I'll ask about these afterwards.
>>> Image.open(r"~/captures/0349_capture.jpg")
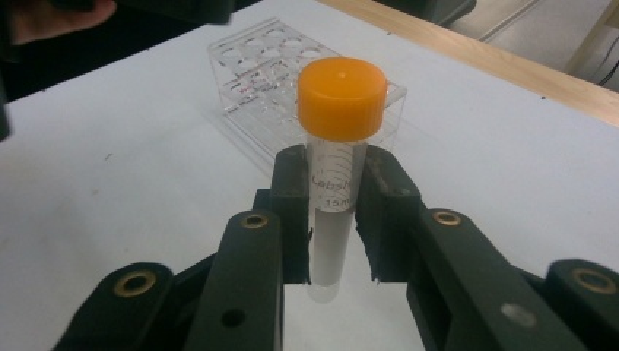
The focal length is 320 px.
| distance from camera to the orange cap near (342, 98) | 6.7 centimeters. |
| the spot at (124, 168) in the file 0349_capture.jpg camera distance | 28.4 centimeters. |
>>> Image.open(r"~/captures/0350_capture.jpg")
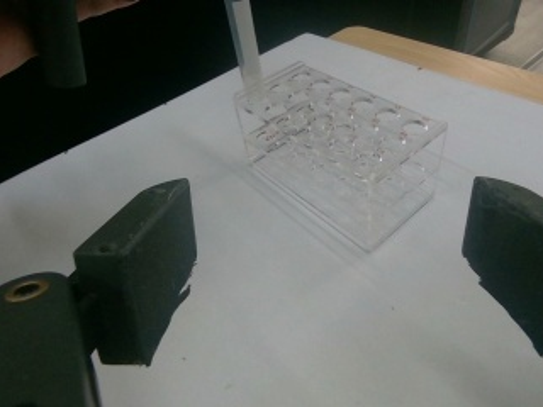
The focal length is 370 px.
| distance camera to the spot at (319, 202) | 30.1 centimeters. |
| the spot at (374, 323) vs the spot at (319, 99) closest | The spot at (374, 323). |
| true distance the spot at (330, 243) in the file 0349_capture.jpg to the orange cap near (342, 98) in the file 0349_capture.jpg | 5.6 centimeters. |
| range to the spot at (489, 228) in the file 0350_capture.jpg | 8.7 centimeters. |
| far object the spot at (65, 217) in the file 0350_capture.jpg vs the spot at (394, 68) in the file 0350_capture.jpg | The spot at (394, 68) in the file 0350_capture.jpg. |
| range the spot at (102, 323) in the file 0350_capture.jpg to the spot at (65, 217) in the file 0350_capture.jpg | 31.9 centimeters. |
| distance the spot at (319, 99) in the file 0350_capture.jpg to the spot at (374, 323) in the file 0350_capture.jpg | 17.4 centimeters. |
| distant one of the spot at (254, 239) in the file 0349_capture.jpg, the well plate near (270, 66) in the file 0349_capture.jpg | The well plate near (270, 66) in the file 0349_capture.jpg. |
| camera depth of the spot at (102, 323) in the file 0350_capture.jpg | 7.3 centimeters. |
